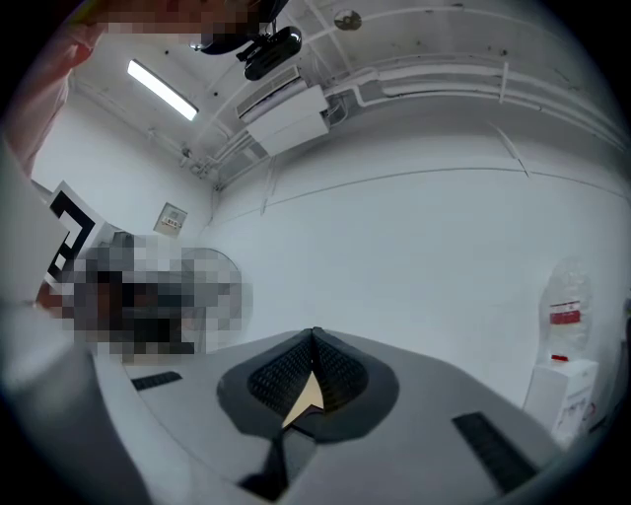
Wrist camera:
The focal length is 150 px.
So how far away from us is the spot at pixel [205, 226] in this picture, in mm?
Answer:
2416
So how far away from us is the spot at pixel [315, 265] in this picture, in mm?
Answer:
1057
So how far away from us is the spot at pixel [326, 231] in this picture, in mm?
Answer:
1113
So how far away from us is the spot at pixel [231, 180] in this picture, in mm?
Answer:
2396
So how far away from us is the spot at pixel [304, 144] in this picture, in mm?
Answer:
1817
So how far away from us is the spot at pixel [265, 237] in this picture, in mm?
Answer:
1442
